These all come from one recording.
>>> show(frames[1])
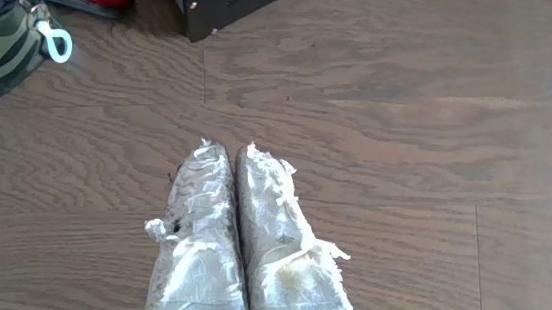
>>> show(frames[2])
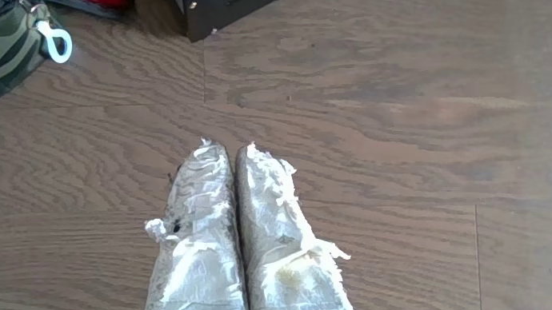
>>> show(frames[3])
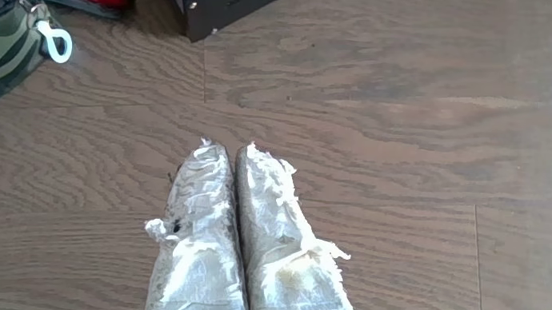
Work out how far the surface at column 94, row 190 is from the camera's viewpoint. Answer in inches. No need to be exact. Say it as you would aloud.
twenty-four inches
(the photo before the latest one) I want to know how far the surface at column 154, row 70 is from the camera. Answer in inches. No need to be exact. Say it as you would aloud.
twenty-five inches
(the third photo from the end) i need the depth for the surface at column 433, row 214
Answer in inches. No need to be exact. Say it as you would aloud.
twenty-five inches
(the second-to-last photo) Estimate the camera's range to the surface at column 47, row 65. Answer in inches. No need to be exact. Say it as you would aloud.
twenty-four inches
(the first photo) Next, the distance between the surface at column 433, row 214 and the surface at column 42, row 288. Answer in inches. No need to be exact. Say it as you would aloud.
nineteen inches
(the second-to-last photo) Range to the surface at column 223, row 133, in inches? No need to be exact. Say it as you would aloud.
twenty-five inches
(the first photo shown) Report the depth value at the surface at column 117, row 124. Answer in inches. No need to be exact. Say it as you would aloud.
twenty-four inches
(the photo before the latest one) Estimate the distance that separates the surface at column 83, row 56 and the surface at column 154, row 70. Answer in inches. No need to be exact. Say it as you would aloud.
four inches
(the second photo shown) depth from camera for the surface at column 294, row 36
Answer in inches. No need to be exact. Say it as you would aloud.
twenty-six inches
